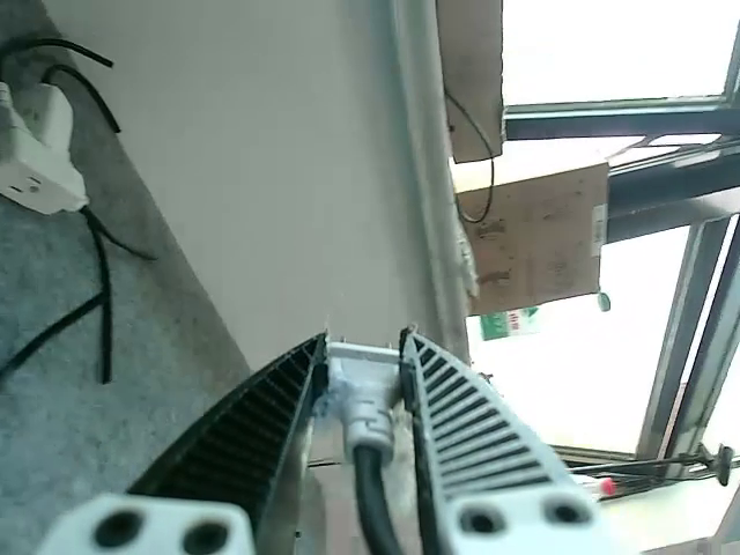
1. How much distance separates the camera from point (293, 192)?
0.461m
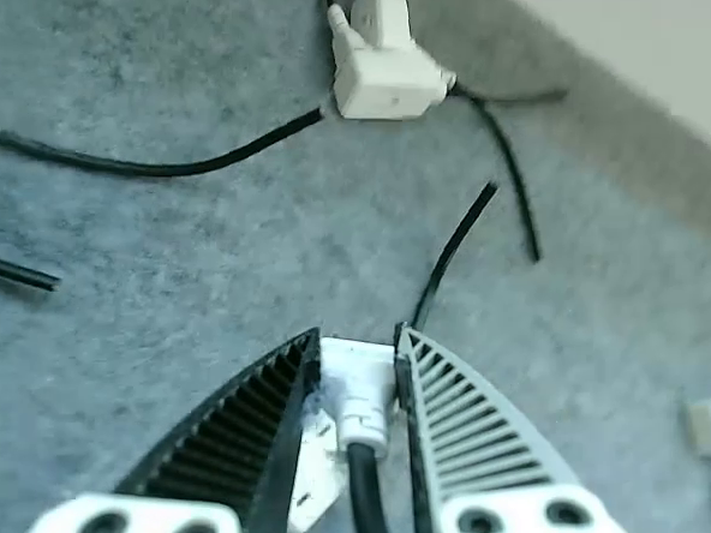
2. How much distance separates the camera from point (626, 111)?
0.404m
